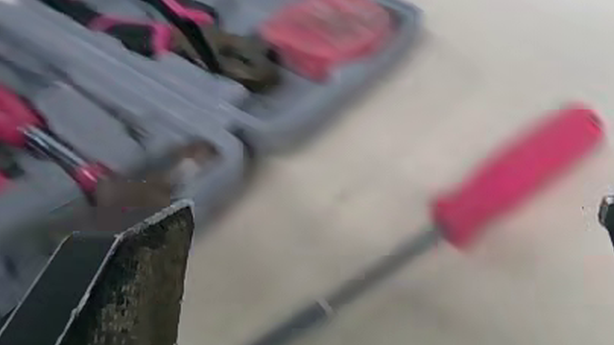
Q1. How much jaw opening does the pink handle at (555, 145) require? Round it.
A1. 2 cm

